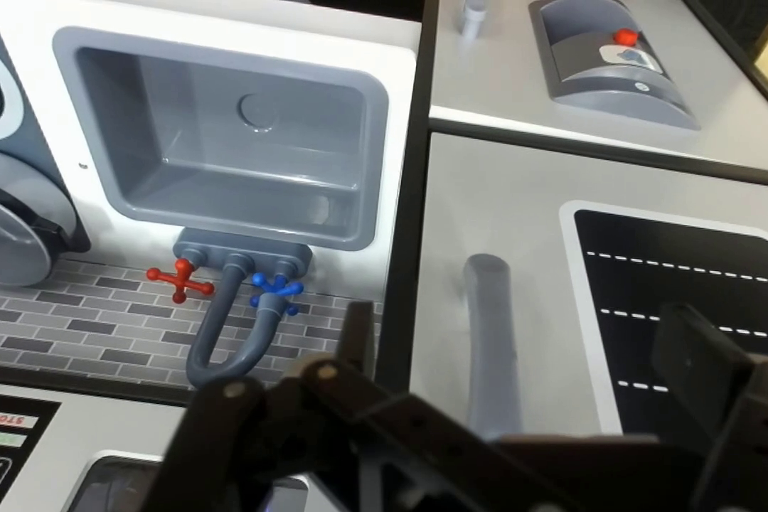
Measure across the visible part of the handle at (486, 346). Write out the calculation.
Physical size ≈ 1.6 cm
Opposite edges: (470, 348), (514, 344)
Size in pixels = √((514 - 470)² + (348 - 344)²) = 44 px
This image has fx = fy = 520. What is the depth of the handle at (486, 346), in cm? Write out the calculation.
Distance = focal length × physical size / size in pixels = 520 × 1.6 / 44 = 18.9 cm
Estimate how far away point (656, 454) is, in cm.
9.3
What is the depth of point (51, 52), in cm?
39.7
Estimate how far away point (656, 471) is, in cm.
8.9
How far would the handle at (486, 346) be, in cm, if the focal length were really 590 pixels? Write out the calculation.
Distance = focal length × physical size / size in pixels = 590 × 1.6 / 44 = 21.5 cm
